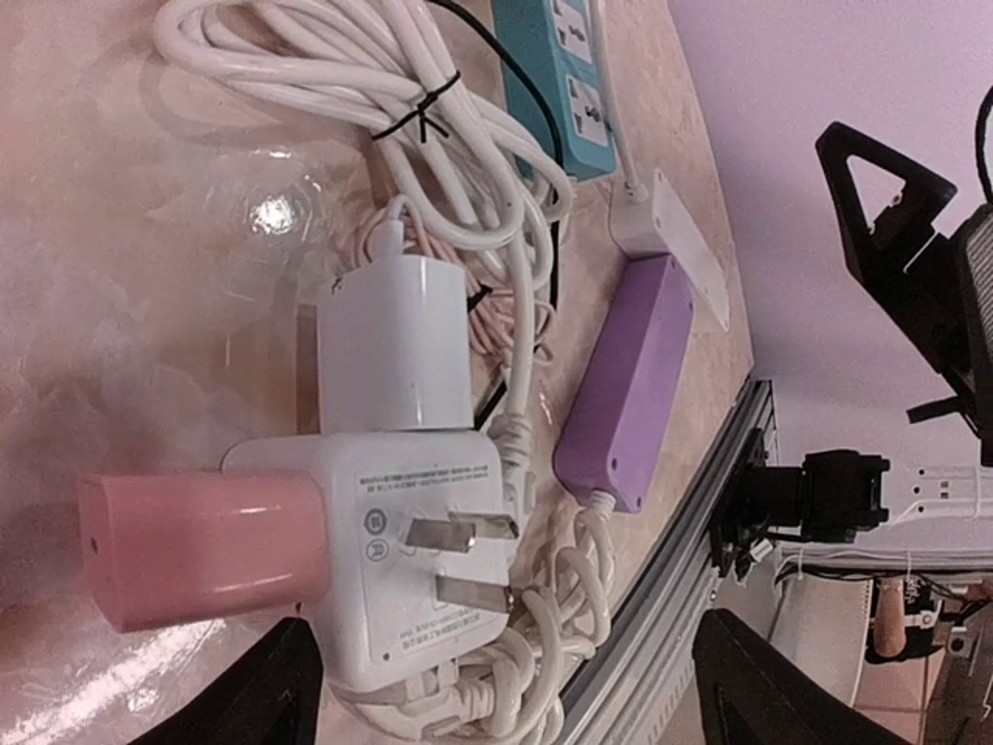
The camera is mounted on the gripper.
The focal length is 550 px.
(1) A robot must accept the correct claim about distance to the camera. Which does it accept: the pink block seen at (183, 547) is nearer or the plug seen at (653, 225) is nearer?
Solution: the pink block is nearer
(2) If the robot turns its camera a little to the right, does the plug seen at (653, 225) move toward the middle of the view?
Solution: yes
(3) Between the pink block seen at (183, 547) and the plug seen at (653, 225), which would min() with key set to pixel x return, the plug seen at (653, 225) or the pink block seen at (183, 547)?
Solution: the pink block
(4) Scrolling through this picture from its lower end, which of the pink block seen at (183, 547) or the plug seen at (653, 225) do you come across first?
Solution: the pink block
